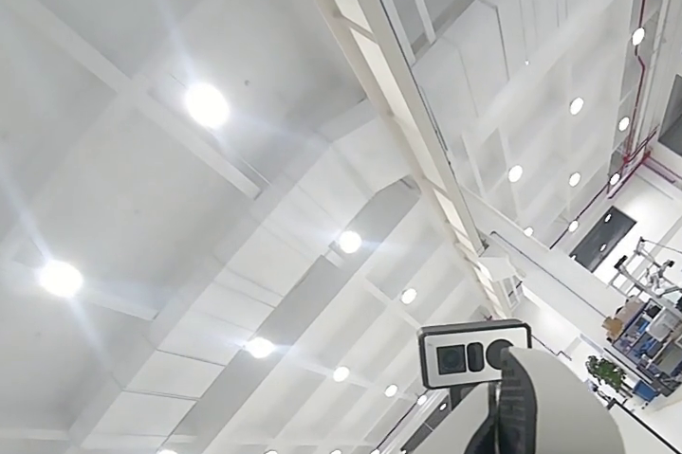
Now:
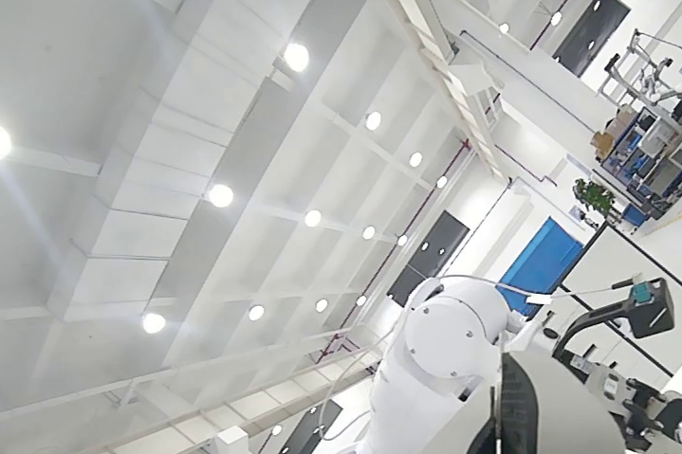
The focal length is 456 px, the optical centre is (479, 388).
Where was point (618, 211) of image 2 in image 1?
[629, 387]
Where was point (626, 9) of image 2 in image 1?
[633, 221]
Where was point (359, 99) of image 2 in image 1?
[399, 278]
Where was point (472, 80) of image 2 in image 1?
[499, 269]
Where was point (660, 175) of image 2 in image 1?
[668, 357]
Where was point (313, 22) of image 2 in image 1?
[368, 217]
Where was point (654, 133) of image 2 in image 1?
[660, 320]
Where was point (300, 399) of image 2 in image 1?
out of view
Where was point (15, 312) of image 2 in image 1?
[36, 432]
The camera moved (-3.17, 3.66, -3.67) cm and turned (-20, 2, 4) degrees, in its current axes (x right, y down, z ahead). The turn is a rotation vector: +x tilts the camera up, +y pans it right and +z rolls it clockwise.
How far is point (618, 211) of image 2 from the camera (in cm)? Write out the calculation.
In image 1: (629, 387)
Lens distortion: small
Without the rotation = (629, 387) rotated by (20, -2, -4) degrees = (615, 211)
Disparity in x = 615 - 618 = -3 px, too small to triangulate
Estimated depth: about 538.1 cm
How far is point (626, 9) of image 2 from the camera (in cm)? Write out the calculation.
In image 1: (633, 221)
Lens distortion: too large to triangulate
Estimated depth: about 560.2 cm
